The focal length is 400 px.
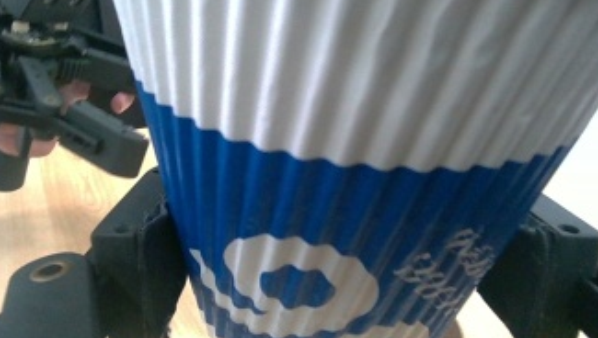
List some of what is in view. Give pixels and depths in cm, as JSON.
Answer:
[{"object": "cup", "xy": [343, 217], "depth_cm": 5.1}]

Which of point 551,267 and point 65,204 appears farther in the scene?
point 65,204

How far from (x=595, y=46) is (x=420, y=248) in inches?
1.23

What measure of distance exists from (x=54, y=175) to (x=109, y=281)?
0.404 m

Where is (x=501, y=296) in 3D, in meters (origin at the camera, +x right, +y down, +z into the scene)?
(0.041, 0.026, 0.082)

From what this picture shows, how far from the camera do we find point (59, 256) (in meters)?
0.064

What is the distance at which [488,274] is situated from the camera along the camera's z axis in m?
0.086

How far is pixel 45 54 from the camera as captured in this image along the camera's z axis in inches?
8.66

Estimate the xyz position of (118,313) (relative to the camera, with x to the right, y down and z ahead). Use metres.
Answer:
(-0.031, 0.025, 0.069)

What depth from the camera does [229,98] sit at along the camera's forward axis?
0.145 feet

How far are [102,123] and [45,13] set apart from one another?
0.096 meters

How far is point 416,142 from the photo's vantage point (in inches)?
1.74

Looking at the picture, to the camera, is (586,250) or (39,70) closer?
(586,250)

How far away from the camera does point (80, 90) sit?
0.792ft

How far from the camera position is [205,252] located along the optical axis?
6.3 centimetres

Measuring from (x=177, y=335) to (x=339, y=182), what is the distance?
0.762 ft

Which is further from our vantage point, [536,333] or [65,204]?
[65,204]

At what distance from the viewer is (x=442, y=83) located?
4.0cm
